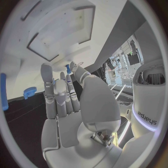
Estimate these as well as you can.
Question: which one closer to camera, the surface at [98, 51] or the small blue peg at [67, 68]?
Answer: I'd say the small blue peg at [67, 68].

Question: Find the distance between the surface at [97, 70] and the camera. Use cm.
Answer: Around 75.9 cm.

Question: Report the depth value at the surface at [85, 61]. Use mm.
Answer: Approximately 186 mm.

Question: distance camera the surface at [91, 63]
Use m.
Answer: Its depth is about 0.255 m.

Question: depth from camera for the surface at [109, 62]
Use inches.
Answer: Around 95.7 in.

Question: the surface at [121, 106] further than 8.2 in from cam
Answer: Yes.

